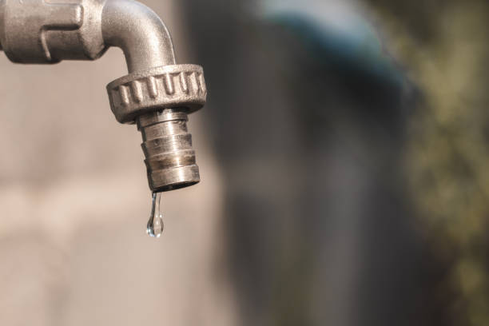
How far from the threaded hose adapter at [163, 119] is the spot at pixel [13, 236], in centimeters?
16.0 centimetres

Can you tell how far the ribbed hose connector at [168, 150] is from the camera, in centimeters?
25.5 centimetres

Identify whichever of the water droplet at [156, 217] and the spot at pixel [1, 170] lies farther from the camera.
the spot at pixel [1, 170]

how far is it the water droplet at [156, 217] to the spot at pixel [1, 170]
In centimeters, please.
11.6 centimetres

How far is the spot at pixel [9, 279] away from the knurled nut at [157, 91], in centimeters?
17.3 centimetres

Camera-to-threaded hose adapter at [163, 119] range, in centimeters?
25.5 centimetres

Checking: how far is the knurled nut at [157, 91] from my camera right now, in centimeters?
24.9 centimetres

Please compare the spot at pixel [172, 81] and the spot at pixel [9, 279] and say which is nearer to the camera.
the spot at pixel [172, 81]

